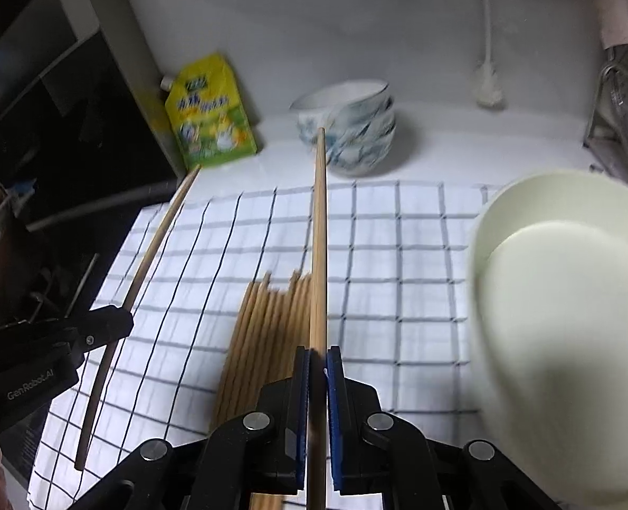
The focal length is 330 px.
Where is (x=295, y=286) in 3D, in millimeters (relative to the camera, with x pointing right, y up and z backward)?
(-18, -29, -306)

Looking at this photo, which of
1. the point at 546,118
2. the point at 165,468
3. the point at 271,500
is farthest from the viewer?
the point at 546,118

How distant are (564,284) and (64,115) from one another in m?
0.718

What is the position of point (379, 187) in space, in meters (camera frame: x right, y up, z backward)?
(0.071, 0.074, -0.345)

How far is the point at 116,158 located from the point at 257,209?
0.306m

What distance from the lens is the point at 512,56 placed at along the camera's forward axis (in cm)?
32.7

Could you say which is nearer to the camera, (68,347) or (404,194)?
(68,347)

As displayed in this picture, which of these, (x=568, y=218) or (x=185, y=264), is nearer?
(x=568, y=218)

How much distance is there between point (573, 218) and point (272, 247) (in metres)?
0.323

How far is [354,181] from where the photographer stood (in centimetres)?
39.4

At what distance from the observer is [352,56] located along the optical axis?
388 millimetres

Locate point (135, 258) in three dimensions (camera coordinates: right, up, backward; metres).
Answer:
(-0.239, 0.000, -0.391)

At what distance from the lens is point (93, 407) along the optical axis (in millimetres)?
148

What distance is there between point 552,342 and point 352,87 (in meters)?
0.367

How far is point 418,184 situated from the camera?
330 mm

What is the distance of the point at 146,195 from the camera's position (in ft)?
1.668

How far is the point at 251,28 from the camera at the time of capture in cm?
36.9

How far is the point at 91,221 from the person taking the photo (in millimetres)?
521

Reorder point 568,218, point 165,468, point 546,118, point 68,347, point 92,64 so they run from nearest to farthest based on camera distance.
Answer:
point 165,468 → point 68,347 → point 568,218 → point 92,64 → point 546,118

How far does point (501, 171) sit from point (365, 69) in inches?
8.99

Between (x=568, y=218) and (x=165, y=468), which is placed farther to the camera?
(x=568, y=218)

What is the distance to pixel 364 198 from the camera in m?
0.347

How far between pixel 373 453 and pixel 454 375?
0.602 ft
